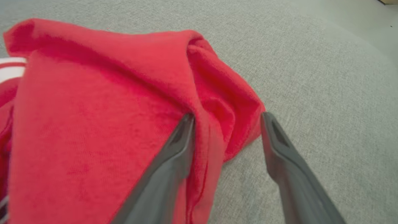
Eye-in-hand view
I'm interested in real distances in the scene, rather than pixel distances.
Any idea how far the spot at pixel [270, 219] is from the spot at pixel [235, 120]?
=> 6.6 cm
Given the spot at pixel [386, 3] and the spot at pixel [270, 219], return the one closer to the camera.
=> The spot at pixel [270, 219]
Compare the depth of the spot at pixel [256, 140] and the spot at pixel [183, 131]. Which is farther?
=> The spot at pixel [256, 140]
